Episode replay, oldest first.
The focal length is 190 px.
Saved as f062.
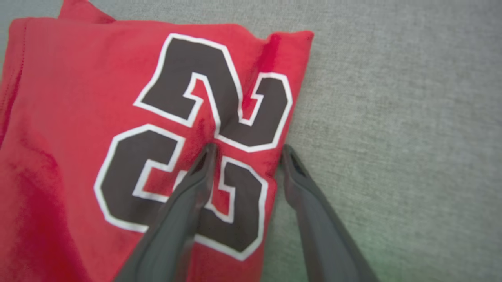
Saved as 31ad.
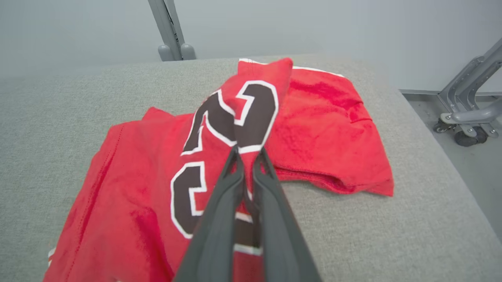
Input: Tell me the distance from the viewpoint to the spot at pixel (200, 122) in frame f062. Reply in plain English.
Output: The depth at the spot at pixel (200, 122) in frame f062 is 0.09 m.
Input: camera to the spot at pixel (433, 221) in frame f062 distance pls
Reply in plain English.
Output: The distance between the lens and the spot at pixel (433, 221) in frame f062 is 0.08 m.
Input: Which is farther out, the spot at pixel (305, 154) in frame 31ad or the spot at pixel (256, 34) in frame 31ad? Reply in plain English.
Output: Measured from the camera, the farther of the spot at pixel (305, 154) in frame 31ad and the spot at pixel (256, 34) in frame 31ad is the spot at pixel (256, 34) in frame 31ad.
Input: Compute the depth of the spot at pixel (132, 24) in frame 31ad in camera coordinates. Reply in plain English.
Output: The camera sees the spot at pixel (132, 24) in frame 31ad at a depth of 0.53 m.
